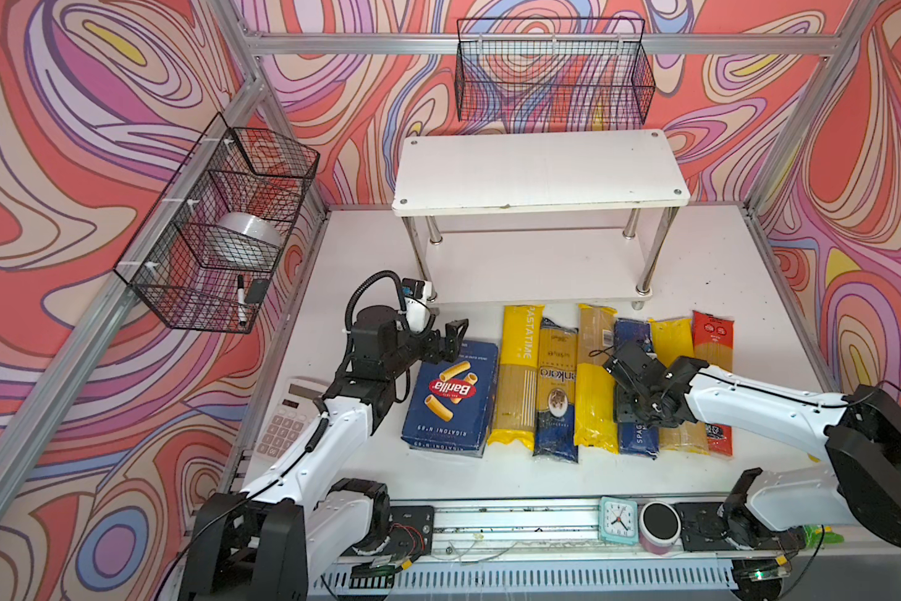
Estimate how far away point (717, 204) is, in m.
1.29
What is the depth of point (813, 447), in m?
0.48
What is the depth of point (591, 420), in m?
0.84
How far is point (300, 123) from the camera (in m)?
1.07
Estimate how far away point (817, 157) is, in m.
1.06
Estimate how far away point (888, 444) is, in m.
0.48
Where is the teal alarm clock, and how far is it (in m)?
(618, 516), 0.747 m
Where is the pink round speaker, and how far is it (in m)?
(659, 523), 0.710 m
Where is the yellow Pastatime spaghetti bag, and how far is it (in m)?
(517, 383), 0.892 m
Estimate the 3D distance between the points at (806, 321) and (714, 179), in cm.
42.4
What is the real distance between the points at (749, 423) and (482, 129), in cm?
83.8
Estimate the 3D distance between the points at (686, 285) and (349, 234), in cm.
90.2
